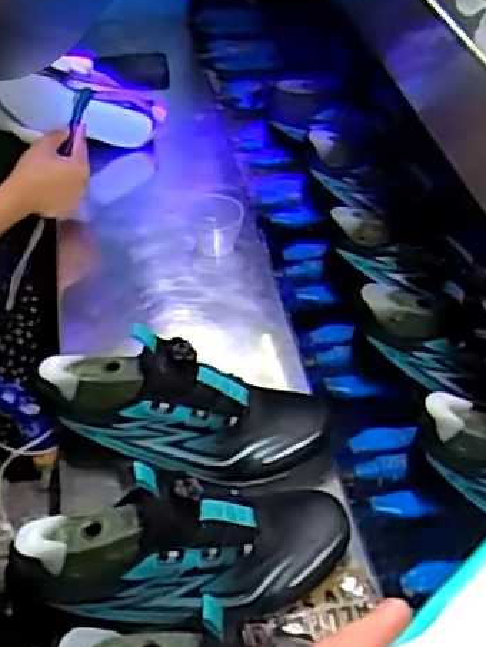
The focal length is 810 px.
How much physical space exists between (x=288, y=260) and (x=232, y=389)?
278 mm

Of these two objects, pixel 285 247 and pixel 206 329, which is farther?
pixel 285 247

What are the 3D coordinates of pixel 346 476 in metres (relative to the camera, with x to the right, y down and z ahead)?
(0.091, 0.134, 0.730)

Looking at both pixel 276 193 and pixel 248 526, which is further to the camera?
pixel 276 193

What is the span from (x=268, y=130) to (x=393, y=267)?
12.87 inches

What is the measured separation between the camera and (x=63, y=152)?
35.28 inches

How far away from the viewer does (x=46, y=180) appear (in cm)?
85.8

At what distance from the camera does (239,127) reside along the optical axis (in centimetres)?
109.7

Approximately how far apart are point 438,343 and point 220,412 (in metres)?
0.209

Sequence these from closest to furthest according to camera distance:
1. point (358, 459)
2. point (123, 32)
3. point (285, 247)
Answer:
point (358, 459) < point (285, 247) < point (123, 32)

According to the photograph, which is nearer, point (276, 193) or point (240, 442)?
point (240, 442)

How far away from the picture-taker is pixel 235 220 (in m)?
0.883

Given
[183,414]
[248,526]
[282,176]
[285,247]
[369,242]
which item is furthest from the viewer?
[282,176]

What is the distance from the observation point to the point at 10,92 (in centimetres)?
96.6

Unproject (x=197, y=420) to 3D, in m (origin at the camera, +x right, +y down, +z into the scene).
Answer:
(-0.037, 0.077, 0.659)

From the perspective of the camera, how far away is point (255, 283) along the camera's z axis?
0.847 metres

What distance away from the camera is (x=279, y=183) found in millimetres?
1009

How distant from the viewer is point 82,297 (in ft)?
2.883

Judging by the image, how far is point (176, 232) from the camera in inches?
35.62

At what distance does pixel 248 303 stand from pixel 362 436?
179 mm

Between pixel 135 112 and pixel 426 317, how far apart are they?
0.460m

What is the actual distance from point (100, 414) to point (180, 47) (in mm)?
784

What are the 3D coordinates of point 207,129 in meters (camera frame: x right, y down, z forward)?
(-0.052, -0.288, 1.180)
